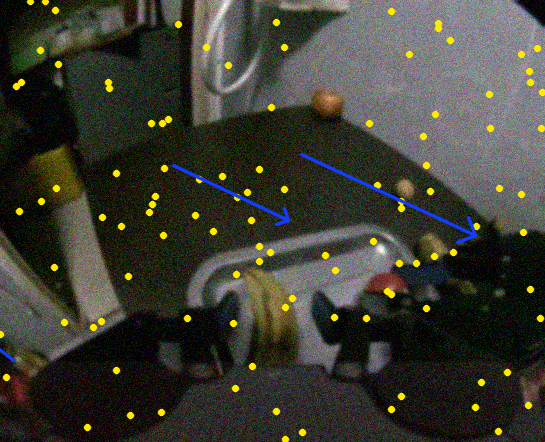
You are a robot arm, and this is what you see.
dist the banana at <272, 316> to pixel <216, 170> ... 8.0 inches.
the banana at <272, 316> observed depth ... 6.1 inches.
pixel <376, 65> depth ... 14.1 inches.
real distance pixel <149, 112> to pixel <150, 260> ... 35.7 inches.
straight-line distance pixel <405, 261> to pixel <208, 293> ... 7.2 inches.
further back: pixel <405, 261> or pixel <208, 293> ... Pixel <405, 261>.
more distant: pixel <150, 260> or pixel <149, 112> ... Pixel <149, 112>.
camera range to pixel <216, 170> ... 11.5 inches.
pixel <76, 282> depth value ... 34.0 inches.
